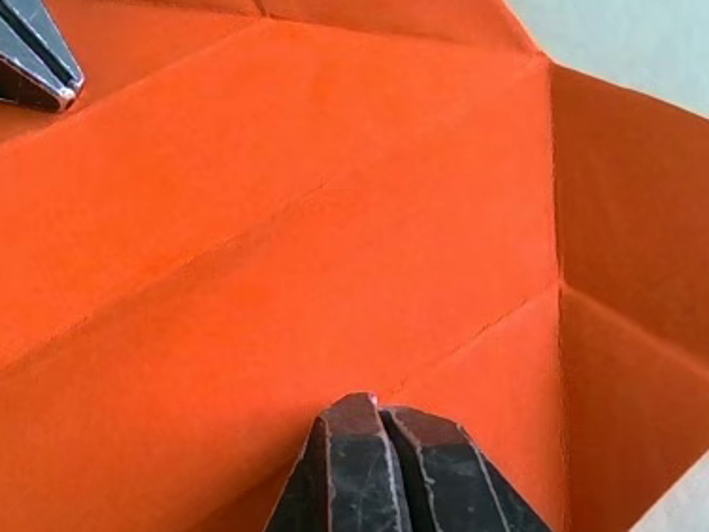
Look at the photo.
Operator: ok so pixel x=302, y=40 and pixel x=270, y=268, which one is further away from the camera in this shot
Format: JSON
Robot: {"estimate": "pixel x=302, y=40"}
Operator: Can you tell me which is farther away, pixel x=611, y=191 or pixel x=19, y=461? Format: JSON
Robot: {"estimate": "pixel x=611, y=191"}
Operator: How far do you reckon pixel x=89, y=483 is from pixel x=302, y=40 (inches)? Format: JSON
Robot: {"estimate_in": 3.3}
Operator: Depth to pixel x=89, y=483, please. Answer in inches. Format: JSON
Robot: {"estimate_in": 3.7}
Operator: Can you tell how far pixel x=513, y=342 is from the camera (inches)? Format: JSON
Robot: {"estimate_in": 4.3}
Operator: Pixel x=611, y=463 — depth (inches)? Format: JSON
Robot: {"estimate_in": 3.9}
